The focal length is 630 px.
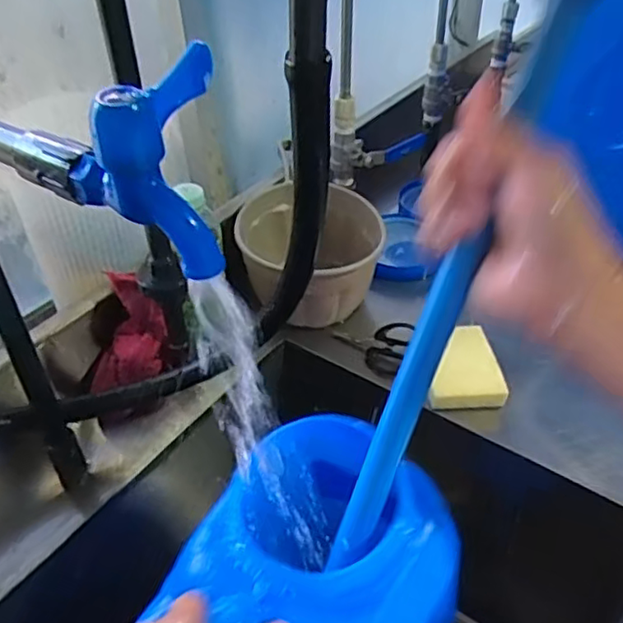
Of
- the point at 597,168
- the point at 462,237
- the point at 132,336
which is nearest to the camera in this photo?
the point at 462,237

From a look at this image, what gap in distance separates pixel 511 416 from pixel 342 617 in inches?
12.72

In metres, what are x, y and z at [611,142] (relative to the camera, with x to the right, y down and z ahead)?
(0.342, -0.192, 0.708)

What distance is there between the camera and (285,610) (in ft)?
1.224

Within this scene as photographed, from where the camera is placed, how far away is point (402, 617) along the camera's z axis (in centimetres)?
40.2

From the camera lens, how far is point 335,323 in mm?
764

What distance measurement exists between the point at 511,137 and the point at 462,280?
7.8 centimetres

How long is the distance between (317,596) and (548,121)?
1.935ft

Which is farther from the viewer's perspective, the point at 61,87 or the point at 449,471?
the point at 449,471

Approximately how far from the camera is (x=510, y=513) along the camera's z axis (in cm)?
74.9

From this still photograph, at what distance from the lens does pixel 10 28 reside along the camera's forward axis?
0.621 metres

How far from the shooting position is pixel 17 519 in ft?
1.979

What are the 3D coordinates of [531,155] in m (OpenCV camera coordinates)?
(0.107, -0.076, 0.304)

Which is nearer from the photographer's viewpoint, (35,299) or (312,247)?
(312,247)

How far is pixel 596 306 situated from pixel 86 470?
0.499 meters

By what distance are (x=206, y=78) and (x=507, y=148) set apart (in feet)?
0.486

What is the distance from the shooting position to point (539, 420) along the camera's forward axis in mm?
624

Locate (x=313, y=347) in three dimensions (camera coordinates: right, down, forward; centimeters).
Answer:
(0.2, 4.1, 72.1)

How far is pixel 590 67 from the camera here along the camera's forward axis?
0.678 meters

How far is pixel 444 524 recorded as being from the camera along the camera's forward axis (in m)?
0.424

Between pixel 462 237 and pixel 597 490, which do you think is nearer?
pixel 462 237

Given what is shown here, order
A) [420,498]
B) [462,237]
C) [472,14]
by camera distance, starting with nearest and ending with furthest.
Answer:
[462,237]
[420,498]
[472,14]

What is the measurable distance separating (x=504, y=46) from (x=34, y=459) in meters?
0.970
